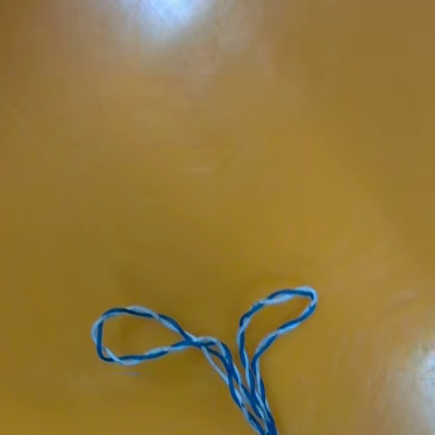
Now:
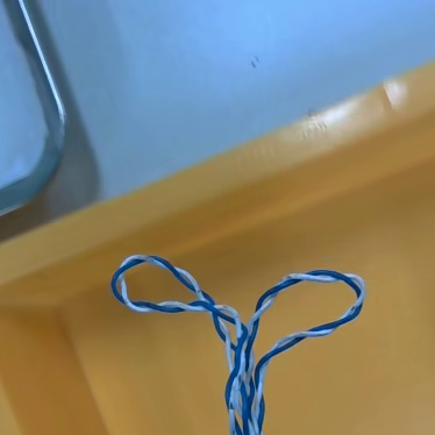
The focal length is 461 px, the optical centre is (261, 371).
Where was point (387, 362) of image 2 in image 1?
[244, 189]
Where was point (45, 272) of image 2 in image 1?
out of view
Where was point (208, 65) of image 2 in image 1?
out of view
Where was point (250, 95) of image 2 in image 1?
out of view
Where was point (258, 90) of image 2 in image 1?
out of view
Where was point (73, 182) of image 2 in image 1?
out of view
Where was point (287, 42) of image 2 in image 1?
out of view
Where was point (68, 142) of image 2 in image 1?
out of view
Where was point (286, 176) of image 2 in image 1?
out of view
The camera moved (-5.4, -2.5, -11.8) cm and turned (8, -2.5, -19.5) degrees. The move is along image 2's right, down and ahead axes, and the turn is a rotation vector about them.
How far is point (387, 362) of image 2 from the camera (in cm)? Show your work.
In image 1: (244, 189)
Lens distortion: small
Without the rotation = (244, 189) rotated by (-8, 2.5, 19.5) degrees = (313, 266)
Shift in y = 266 − 362 = -96 px
Pixels from centre = 266 − 371 = -105 px
Depth = (focal length × move down − pixels from centre × move ahead) ÷ shift = (461 × (-2.5) − (-105) × (-11.8)) ÷ (-96) = (-1152.5 − 1239) ÷ (-96) = -2391.5 ÷ (-96) = 24.9 cm
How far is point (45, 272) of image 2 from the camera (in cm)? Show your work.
In image 1: out of view, so can't triangulate
Estimated depth ≈ 20.6 cm
